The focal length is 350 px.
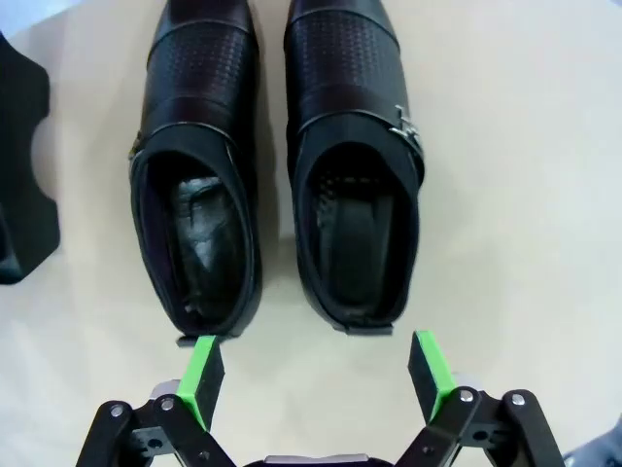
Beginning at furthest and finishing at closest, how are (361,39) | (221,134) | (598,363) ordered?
1. (598,363)
2. (361,39)
3. (221,134)

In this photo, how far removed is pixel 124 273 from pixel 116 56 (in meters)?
0.188

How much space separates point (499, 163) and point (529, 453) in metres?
0.256

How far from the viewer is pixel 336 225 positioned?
19.3cm

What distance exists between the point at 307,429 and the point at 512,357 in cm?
21.6

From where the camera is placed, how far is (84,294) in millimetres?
276

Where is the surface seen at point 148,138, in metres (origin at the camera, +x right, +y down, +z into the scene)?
(-0.088, -0.055, 0.173)

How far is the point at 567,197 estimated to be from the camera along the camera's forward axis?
27.2cm

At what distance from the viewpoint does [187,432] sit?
0.079 metres

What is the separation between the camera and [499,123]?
0.259 metres

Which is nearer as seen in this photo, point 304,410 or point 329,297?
point 329,297

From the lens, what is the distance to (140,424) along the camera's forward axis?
0.085 metres

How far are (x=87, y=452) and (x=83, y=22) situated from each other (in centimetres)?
33.5

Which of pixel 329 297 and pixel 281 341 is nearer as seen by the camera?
pixel 329 297

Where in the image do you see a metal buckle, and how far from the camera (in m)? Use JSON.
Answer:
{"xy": [407, 131], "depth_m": 0.182}

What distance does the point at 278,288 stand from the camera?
0.280 meters

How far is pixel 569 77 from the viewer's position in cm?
25.1

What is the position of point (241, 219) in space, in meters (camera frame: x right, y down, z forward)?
(-0.036, -0.011, 0.183)
